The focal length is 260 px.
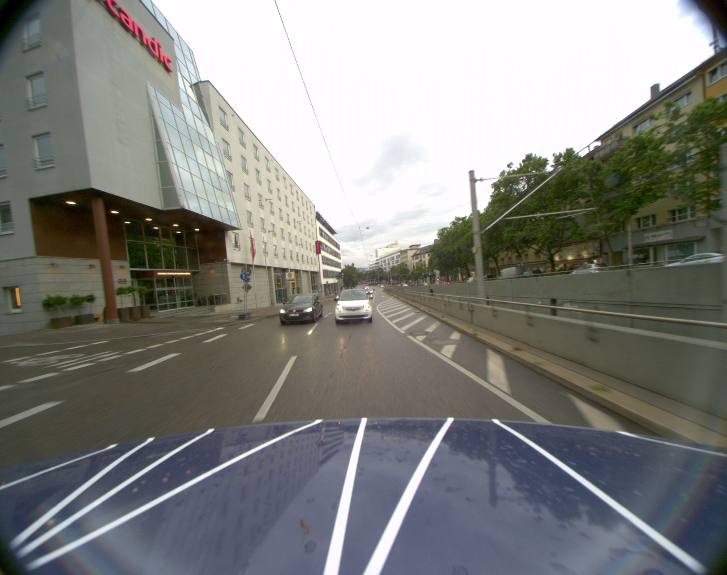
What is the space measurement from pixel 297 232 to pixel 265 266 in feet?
46.4

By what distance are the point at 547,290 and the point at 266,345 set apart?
1793 cm

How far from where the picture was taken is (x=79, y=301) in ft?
44.4

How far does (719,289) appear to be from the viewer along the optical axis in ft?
27.6

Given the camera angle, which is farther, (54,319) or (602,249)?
(602,249)

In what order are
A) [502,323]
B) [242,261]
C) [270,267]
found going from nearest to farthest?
[502,323]
[242,261]
[270,267]

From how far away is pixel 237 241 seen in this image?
79.6ft

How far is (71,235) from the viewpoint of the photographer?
1395 centimetres

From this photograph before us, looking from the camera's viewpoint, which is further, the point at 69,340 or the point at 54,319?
the point at 54,319

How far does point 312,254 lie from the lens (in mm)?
51979

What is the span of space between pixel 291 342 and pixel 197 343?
3.42 m

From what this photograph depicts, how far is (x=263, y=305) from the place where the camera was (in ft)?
96.9

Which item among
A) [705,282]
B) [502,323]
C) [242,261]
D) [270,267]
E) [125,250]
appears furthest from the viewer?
[270,267]

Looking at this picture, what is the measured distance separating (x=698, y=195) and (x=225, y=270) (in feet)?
132

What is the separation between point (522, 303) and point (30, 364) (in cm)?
2519

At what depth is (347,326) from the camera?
11.2 meters

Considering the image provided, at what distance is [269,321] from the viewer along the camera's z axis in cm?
1468

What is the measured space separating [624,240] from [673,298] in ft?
103

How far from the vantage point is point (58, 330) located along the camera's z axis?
495 inches

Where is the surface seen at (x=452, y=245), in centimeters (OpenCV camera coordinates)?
(2342, -1190, 6806)

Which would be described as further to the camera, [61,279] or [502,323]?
[61,279]

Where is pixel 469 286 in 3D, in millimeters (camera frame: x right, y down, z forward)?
(12989, -461, 31768)

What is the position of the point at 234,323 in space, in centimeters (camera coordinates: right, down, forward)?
(-662, 168, 1298)
